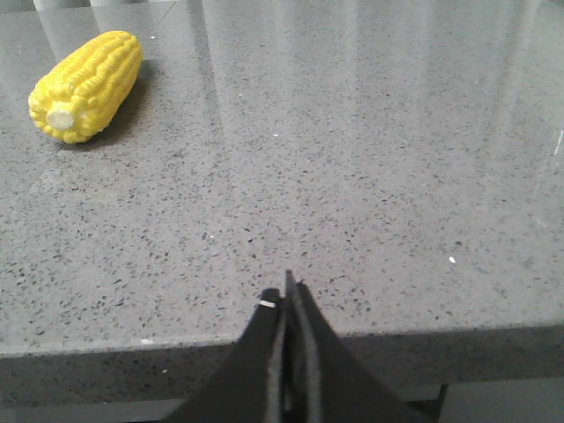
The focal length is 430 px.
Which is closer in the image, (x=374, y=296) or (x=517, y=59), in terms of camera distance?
(x=374, y=296)

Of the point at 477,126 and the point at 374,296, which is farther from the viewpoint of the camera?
the point at 477,126

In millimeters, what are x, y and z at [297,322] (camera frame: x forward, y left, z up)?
(92, -4, -26)

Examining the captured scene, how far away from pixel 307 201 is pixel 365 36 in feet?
0.990

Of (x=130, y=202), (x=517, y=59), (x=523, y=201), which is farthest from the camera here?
(x=517, y=59)

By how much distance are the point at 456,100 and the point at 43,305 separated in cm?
29.4

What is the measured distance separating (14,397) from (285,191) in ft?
0.505

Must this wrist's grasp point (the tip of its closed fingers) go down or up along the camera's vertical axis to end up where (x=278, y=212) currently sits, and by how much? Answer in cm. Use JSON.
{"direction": "up", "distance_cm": 2.6}

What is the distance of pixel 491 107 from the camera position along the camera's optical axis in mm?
311

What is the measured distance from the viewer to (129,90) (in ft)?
1.130

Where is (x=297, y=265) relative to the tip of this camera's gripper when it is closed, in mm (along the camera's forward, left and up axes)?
(79, -5, 3)

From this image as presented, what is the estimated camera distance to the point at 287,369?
0.093 m

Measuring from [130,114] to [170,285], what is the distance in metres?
0.196

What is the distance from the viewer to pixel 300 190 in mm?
243

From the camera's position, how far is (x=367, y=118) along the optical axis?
31.0 centimetres

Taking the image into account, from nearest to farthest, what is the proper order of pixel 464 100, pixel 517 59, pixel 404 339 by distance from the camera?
pixel 404 339 < pixel 464 100 < pixel 517 59

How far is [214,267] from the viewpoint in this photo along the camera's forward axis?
0.651ft

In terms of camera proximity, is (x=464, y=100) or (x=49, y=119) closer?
(x=49, y=119)

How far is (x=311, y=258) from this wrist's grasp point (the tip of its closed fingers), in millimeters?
83

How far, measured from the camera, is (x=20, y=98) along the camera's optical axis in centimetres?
38.4

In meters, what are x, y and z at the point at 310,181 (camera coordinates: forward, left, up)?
(0.250, -0.018, 0.012)

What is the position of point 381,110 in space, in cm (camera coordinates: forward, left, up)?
(31.8, -7.4, 6.6)

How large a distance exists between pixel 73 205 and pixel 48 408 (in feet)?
0.350

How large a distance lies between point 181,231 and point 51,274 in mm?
61

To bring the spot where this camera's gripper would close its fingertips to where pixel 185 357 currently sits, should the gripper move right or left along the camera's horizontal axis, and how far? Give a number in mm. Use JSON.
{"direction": "left", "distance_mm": 39}

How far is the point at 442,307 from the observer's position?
17.2cm

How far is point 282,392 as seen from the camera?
74 millimetres
